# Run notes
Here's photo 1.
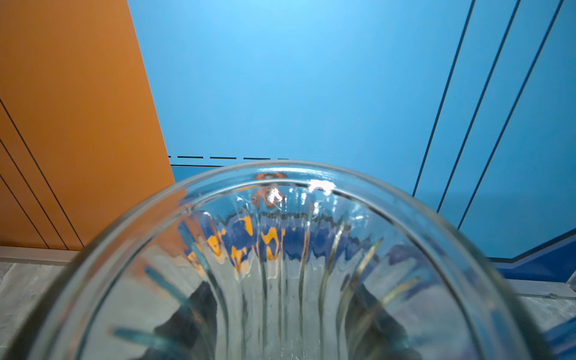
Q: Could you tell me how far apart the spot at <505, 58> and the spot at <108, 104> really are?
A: 44.8 centimeters
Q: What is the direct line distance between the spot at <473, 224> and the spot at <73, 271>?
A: 41.0 centimeters
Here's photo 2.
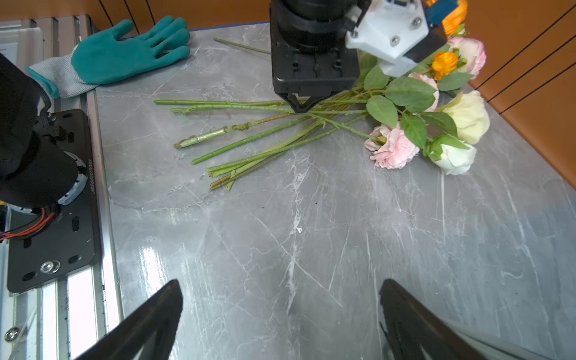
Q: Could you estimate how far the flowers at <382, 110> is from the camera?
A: 29.6 centimeters
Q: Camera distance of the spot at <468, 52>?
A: 34.7 centimeters
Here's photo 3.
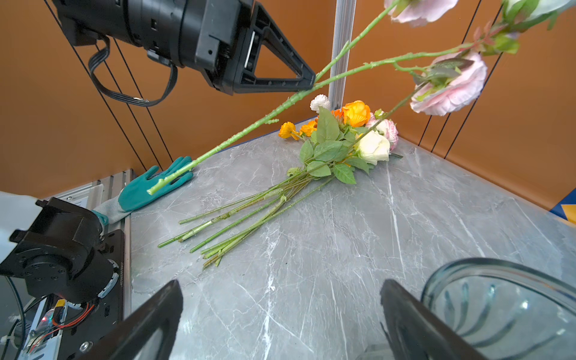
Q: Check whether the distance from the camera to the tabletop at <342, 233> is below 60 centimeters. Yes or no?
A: Yes
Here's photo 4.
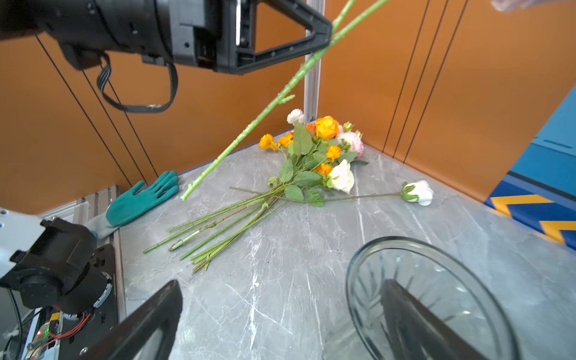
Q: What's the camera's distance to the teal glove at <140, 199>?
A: 51.6 centimeters
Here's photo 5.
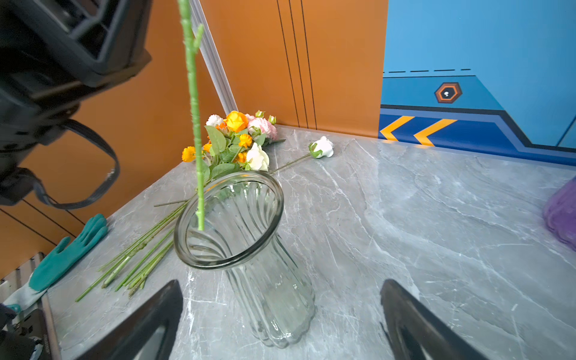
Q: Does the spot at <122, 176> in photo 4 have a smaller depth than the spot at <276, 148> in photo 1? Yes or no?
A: No
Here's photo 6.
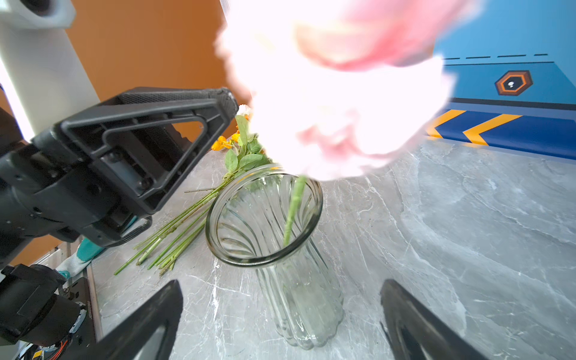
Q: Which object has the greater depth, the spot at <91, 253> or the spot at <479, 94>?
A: The spot at <91, 253>
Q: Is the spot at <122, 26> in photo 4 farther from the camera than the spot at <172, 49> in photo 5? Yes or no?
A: No
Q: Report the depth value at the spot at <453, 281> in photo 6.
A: 27.8 centimeters
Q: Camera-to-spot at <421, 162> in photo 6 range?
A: 44.9 centimeters
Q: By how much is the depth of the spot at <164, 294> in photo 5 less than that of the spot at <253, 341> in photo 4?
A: 21.9 centimeters
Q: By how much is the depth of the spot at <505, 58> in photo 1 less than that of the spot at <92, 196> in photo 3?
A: 28.6 centimeters
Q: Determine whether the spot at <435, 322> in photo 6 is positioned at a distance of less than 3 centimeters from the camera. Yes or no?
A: No
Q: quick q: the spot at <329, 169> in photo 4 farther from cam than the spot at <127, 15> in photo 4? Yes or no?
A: Yes
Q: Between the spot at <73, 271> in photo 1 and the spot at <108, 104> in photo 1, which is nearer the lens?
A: The spot at <73, 271> in photo 1
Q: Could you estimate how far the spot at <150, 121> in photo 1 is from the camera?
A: 26.0 centimeters
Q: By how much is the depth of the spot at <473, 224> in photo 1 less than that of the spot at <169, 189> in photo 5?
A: 33.6 centimeters
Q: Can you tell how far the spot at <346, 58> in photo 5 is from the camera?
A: 52.8 centimeters
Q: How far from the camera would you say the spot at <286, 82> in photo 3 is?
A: 19.3 centimeters
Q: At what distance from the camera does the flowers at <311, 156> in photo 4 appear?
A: 53.8 centimeters
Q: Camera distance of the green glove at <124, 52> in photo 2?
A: 32.1 centimeters
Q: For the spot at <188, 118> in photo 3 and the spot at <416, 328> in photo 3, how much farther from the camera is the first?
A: 50.3 centimeters
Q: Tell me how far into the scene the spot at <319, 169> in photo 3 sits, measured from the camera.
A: 43.3 centimeters
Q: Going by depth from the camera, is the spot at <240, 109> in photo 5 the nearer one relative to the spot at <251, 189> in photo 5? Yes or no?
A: No
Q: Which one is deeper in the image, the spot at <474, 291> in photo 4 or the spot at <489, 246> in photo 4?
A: The spot at <489, 246> in photo 4
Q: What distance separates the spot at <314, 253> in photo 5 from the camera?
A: 36.5 centimeters
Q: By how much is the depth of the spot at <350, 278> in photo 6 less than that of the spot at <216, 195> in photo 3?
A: 15.9 centimeters
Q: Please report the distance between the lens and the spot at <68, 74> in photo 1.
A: 24.1 centimeters
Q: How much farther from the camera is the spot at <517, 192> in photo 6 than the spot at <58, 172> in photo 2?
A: 14.3 centimeters
